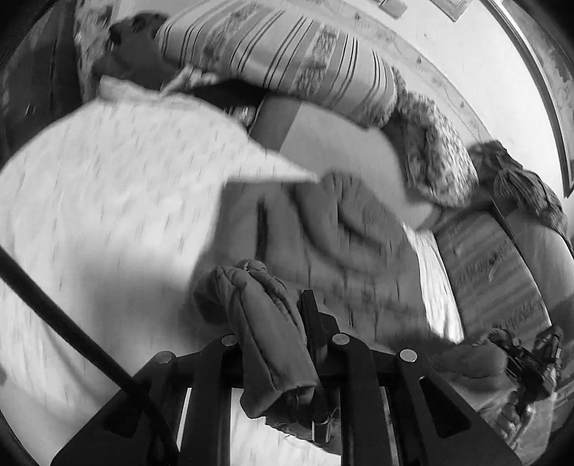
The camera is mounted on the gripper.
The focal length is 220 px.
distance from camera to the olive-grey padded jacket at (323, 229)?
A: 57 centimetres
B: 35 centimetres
B

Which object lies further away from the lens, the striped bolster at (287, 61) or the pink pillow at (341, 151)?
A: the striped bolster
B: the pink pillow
B

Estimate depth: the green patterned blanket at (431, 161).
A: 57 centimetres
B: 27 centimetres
A

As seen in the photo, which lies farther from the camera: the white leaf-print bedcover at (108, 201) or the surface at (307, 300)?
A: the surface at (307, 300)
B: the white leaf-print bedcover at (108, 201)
B

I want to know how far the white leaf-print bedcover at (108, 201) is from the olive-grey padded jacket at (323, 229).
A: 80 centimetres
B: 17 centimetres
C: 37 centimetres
C

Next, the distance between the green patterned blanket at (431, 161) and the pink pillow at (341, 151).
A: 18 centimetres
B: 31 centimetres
B

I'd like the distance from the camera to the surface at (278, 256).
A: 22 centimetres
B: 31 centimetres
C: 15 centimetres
B

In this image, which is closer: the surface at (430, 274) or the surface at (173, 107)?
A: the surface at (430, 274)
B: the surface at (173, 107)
B

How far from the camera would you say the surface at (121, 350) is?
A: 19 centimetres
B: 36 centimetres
A

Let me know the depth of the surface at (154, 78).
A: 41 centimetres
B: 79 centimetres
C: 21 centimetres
A

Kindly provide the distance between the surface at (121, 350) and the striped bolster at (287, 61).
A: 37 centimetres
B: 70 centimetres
B

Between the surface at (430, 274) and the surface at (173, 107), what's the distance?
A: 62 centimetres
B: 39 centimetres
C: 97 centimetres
C

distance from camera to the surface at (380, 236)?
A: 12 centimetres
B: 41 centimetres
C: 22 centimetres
B

